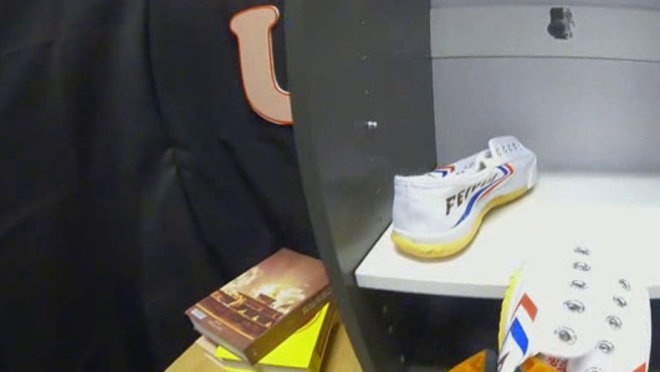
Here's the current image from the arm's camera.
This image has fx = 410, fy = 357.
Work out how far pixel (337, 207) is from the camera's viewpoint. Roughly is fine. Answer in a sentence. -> In this image, the depth of pixel (337, 207) is roughly 29 cm.
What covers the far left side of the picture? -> Black fabric
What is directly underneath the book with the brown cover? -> A bright yellow book is directly underneath it.
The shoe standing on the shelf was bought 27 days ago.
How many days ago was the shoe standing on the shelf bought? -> It was bought 27 days ago.
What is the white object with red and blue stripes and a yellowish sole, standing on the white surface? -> It is a sneaker.
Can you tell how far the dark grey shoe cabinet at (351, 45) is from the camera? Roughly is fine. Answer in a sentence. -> From where the picture was taken, the dark grey shoe cabinet at (351, 45) is about 29 cm away.
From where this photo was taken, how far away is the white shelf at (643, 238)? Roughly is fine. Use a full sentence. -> The camera's distance to the white shelf at (643, 238) comes out to 25 cm.
